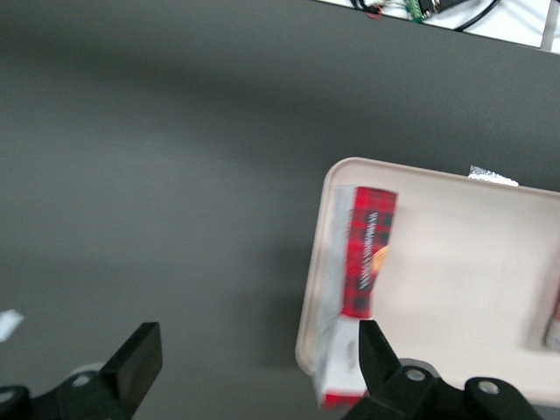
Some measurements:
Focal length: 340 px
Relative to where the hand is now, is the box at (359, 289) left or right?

Right

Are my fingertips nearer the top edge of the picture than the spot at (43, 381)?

Yes

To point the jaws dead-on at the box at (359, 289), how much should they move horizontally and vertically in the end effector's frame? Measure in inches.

3.2 inches to the right; 1.5 inches down

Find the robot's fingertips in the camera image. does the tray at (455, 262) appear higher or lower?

Higher

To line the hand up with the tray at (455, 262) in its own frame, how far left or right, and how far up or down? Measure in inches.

9.1 inches to the right; 2.1 inches down

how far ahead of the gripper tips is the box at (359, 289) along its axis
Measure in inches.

5.3 inches

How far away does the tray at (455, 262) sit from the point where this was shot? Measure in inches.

16.8 inches

